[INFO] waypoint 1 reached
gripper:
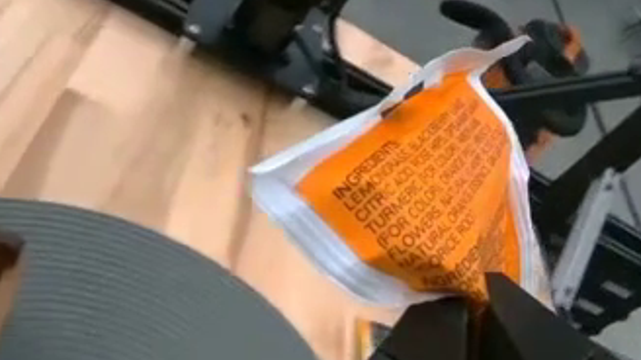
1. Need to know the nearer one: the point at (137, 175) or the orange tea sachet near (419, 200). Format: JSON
{"answer": "orange tea sachet near (419, 200)"}
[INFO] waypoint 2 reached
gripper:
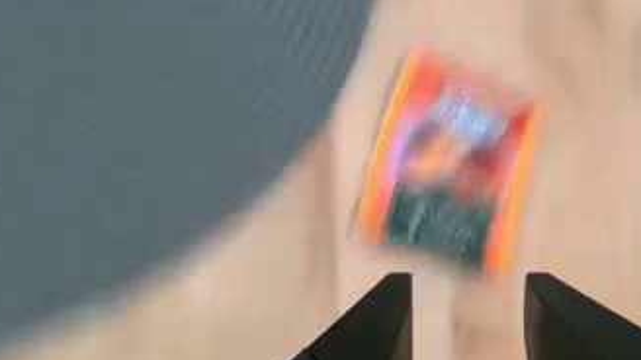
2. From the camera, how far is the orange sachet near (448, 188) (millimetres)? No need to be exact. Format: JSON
{"answer_mm": 246}
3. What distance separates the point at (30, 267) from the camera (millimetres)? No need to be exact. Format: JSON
{"answer_mm": 202}
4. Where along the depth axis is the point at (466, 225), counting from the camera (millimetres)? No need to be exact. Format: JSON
{"answer_mm": 245}
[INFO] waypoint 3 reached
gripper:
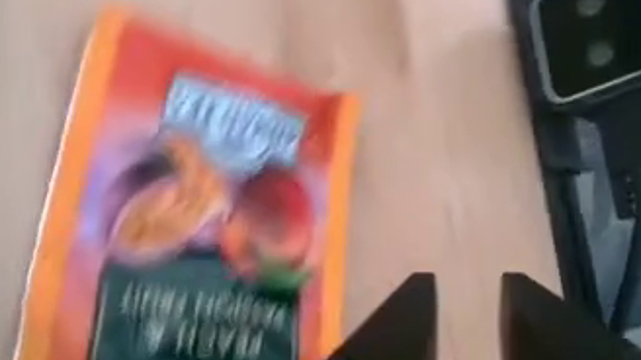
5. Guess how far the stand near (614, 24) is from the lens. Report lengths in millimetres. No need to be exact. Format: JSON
{"answer_mm": 198}
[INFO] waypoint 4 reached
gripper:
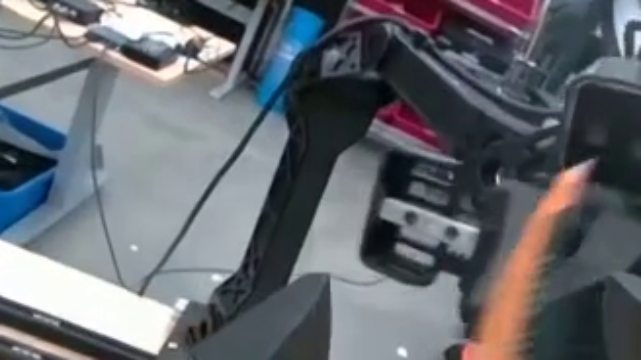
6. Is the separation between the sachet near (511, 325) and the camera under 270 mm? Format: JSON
{"answer": true}
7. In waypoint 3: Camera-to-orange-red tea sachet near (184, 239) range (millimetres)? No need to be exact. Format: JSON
{"answer_mm": 138}
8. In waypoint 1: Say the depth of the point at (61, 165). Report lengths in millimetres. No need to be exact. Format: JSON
{"answer_mm": 423}
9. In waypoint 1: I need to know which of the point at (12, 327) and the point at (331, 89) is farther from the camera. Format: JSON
{"answer": "point at (331, 89)"}
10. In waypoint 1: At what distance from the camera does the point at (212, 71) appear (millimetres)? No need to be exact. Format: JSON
{"answer_mm": 559}
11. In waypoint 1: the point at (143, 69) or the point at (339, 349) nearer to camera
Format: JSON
{"answer": "point at (339, 349)"}
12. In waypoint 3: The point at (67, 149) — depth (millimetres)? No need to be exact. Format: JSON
{"answer_mm": 130}
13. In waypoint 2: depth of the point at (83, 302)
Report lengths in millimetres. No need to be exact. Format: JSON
{"answer_mm": 203}
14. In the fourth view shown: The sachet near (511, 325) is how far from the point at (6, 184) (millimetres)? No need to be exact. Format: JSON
{"answer_mm": 2319}
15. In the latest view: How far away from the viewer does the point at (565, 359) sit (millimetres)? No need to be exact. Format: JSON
{"answer_mm": 196}
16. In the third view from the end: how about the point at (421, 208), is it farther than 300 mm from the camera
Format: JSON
{"answer": false}
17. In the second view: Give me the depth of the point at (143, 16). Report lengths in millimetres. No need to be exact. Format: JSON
{"answer_mm": 228}
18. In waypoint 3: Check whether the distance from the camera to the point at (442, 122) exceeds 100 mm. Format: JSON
{"answer": true}
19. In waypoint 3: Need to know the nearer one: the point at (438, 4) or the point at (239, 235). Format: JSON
{"answer": "point at (239, 235)"}
